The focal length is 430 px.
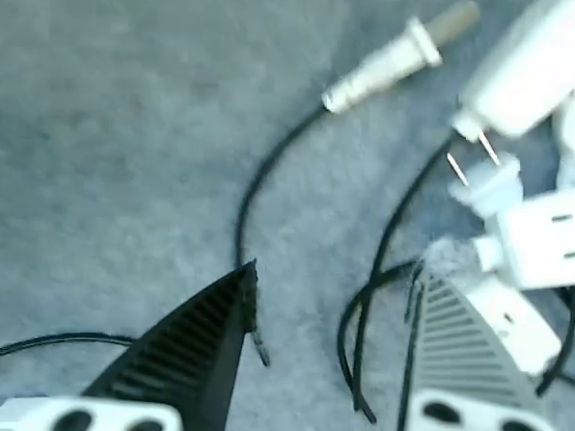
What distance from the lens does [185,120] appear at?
0.167 metres

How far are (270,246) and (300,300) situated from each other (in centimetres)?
2.9

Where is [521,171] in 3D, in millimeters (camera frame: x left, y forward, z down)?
(-89, 168, -17)

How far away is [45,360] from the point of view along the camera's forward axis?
0.211 m

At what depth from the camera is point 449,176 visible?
0.170 meters

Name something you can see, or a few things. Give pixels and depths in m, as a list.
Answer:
- two-prong plug [498, 183]: 0.158 m

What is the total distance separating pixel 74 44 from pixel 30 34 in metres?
0.017

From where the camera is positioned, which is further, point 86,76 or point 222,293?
point 86,76

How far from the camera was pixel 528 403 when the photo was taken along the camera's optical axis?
7.8 cm

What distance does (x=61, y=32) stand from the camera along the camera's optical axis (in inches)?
6.27

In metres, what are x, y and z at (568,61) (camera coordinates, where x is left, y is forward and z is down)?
(-0.085, 0.134, -0.047)

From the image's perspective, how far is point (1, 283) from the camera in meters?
0.197

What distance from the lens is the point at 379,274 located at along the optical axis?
18.2 cm

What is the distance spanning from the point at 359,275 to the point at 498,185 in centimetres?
6.4

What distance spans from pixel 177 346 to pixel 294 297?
0.100m

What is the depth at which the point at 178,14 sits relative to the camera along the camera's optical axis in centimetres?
15.5

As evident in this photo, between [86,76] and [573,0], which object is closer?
[573,0]

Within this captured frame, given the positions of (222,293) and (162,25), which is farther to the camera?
(162,25)
